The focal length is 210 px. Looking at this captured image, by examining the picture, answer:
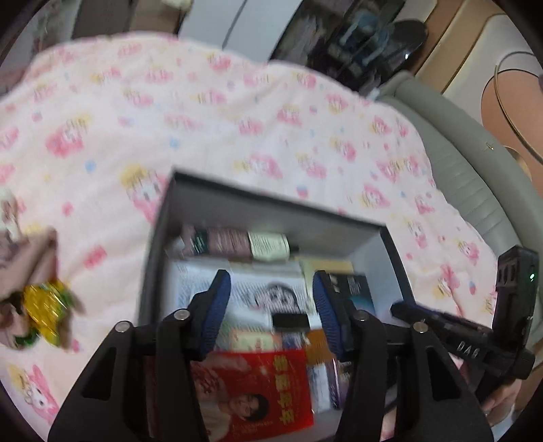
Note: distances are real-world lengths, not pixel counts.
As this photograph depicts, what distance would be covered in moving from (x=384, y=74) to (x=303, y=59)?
83.1cm

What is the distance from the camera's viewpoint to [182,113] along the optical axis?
40.8cm

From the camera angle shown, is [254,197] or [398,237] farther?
[398,237]

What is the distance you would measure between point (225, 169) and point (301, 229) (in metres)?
0.169

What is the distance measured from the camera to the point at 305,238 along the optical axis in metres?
0.273

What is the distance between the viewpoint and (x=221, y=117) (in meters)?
0.456

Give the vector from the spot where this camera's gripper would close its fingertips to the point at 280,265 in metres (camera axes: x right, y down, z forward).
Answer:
(0.013, 0.018, 0.118)

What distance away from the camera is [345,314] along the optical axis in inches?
3.17

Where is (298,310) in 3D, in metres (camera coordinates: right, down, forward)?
(0.031, 0.097, 0.213)

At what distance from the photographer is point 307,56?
1.328 m

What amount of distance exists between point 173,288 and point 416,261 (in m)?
0.480

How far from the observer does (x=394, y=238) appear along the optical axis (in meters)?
0.429

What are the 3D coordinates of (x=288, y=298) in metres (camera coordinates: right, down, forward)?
(0.020, 0.083, 0.217)

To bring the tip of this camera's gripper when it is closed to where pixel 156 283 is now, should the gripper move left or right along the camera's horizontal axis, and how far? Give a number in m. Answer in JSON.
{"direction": "left", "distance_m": 0.101}

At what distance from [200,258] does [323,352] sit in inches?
6.54

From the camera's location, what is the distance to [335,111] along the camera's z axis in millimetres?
644

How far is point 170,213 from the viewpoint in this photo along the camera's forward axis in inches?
7.88

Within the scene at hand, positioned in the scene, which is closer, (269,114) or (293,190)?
(293,190)

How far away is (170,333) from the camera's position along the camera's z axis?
0.064 meters

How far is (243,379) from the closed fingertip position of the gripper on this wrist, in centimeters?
9.7

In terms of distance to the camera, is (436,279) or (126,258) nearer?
(126,258)

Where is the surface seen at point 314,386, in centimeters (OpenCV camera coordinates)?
(4.5, 17.1, 16.3)

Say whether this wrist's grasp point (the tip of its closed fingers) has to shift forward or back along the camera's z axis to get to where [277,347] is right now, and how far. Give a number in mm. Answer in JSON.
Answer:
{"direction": "forward", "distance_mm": 47}

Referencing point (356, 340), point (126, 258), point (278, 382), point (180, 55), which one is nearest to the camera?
point (356, 340)

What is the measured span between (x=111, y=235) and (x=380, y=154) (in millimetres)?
739

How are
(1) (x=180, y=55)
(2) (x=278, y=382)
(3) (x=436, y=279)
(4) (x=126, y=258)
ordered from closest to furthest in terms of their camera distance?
(2) (x=278, y=382)
(4) (x=126, y=258)
(3) (x=436, y=279)
(1) (x=180, y=55)

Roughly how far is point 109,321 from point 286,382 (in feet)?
0.596
